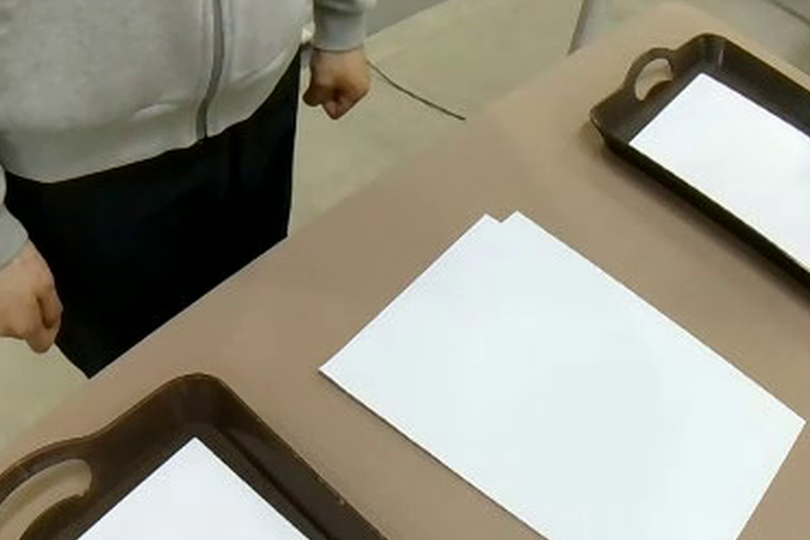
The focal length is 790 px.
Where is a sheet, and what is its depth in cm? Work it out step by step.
Location: (615, 434)
Edges: (411, 285), (741, 527)
Size in the image = sqrt((741 - 411)^2 + (527 - 285)^2) = 409 px
Real size ≈ 30.3 cm
Depth = focal length * real size / size in the image = 790 * 30.3 / 409 = 58.5 cm
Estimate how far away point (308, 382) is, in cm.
53.7
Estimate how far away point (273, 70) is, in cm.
64.9
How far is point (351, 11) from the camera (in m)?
0.730
